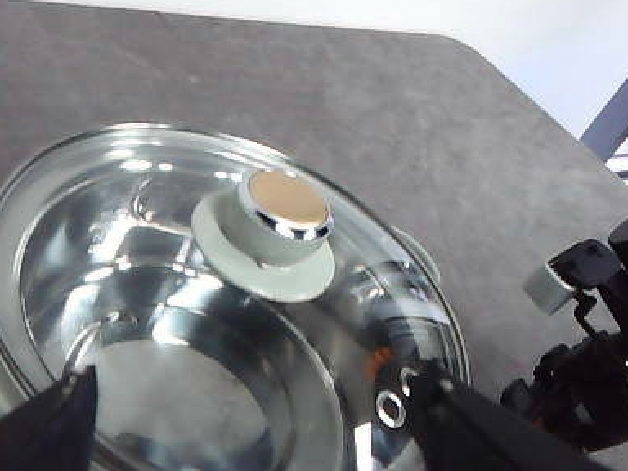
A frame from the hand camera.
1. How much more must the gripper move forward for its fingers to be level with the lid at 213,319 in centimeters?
approximately 29.0 cm
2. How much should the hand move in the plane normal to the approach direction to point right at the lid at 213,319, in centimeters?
left by 2.6 cm, down by 13.3 cm
